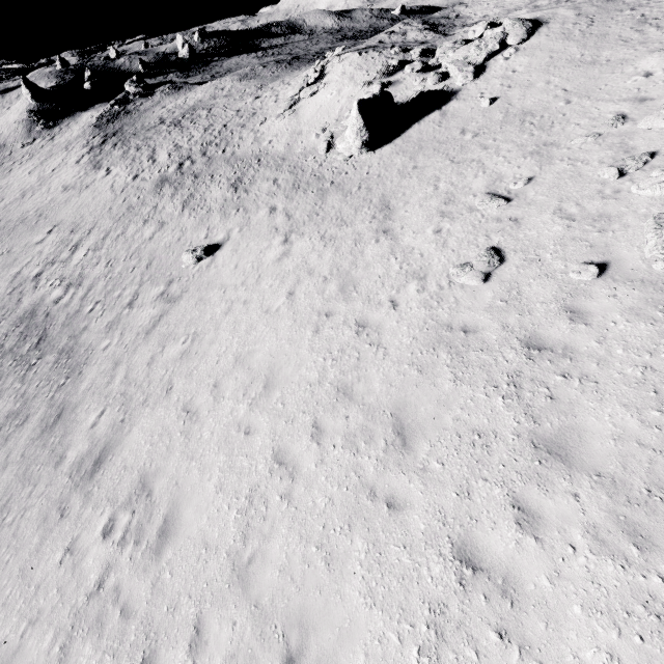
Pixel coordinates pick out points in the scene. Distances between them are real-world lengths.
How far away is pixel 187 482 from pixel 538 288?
9.66m

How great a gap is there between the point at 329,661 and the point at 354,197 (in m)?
14.7

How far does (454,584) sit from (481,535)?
2.60 feet

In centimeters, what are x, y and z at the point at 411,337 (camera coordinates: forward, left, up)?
(832, -199, -14)

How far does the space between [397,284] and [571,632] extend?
25.6ft

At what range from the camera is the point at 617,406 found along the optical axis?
213 inches

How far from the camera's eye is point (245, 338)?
37.3 feet

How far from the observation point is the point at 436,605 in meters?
4.80

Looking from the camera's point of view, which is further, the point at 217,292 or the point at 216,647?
the point at 217,292

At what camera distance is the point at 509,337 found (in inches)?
281

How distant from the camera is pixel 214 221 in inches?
747

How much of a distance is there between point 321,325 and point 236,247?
27.6 feet

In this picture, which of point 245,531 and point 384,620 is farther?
point 245,531

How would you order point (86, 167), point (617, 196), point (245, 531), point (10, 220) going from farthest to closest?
point (86, 167) > point (10, 220) > point (617, 196) > point (245, 531)

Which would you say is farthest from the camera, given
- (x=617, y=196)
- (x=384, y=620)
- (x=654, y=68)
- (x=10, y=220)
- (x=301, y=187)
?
(x=10, y=220)

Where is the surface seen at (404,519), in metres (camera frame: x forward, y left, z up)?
(5.71, -1.24, -3.22)

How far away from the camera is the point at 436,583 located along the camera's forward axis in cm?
495

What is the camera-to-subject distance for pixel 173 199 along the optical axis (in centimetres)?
2259

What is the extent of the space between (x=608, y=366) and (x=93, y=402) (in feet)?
50.5

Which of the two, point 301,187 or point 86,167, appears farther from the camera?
point 86,167

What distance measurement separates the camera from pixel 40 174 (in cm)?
3419

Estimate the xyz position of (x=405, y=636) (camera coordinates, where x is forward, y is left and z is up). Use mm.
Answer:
(4742, -1045, -4349)

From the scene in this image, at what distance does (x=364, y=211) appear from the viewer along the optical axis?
1377cm
